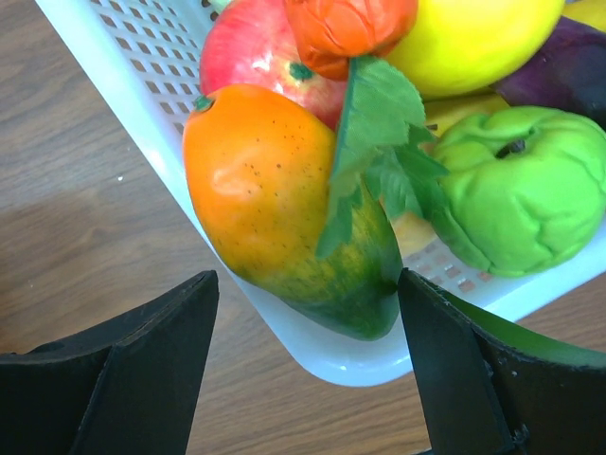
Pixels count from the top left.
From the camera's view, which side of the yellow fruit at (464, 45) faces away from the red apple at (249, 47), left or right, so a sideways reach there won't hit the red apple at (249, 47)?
right

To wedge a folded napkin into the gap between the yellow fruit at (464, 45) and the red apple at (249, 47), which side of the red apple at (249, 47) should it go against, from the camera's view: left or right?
right

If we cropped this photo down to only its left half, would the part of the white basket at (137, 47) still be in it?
yes

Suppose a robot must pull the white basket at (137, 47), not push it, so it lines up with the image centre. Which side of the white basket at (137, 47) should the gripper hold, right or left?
right

